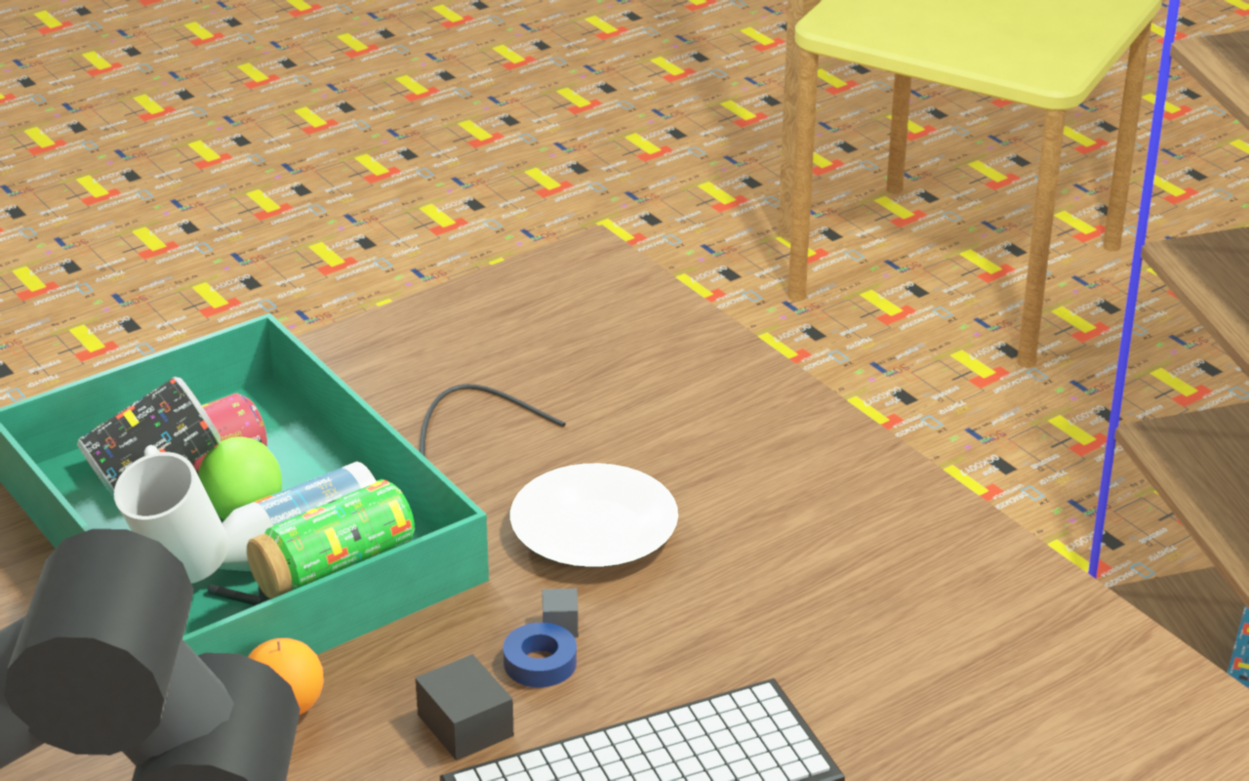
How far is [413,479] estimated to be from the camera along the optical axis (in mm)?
2233

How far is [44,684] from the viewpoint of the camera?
163.5cm

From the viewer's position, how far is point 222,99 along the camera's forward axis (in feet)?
14.14

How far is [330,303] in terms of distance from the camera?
12.324ft

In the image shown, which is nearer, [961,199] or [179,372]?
[179,372]

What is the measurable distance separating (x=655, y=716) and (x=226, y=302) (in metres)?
1.91

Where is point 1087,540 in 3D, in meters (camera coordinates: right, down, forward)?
(0.626, 0.202, 3.271)

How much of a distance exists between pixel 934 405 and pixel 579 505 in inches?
53.64

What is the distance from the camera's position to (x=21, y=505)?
2263 millimetres

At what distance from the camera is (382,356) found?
97.49 inches

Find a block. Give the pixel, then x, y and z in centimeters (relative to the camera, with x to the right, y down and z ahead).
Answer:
[464,707], at (-13.0, 25.9, 197.9)

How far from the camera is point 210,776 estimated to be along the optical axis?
168.0 centimetres

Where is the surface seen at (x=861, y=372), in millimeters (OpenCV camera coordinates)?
(352, -27, 3602)

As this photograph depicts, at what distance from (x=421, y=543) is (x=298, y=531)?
108 millimetres

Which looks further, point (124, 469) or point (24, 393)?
point (24, 393)

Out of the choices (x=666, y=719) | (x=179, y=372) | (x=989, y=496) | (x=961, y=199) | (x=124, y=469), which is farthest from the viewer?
(x=961, y=199)

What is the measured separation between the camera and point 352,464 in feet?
7.30

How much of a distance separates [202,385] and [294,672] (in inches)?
19.09
